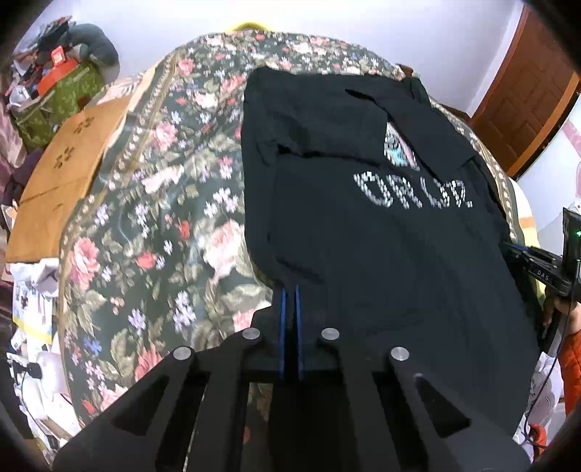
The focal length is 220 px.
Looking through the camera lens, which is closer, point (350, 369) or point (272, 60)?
point (350, 369)

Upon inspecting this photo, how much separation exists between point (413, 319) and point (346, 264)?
0.064 m

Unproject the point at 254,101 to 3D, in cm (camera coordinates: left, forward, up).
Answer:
(4.5, 23.9, 16.6)

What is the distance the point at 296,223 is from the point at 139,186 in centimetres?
19.7

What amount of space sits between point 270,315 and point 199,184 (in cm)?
15.0

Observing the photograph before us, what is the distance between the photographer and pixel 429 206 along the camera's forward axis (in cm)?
17.5

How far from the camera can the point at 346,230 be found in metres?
0.151

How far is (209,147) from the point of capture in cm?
21.4

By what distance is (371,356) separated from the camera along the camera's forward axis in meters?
0.064

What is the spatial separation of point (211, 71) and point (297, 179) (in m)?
0.446

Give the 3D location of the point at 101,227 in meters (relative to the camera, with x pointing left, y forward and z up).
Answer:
(0.208, 0.179, 0.008)

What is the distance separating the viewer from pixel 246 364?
0.065m

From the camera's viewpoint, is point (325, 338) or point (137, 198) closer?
point (325, 338)

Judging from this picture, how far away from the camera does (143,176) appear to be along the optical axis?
27.5cm

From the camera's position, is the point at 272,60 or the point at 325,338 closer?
the point at 325,338

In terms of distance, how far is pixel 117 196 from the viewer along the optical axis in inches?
7.92

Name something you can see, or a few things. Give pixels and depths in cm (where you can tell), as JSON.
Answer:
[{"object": "brown cardboard sheet", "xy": [62, 174]}, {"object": "wooden door", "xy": [527, 102]}, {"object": "black T-shirt", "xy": [363, 254], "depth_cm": 14.5}, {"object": "flowered bedspread", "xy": [163, 236], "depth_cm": 18.1}]

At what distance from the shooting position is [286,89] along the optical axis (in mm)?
237
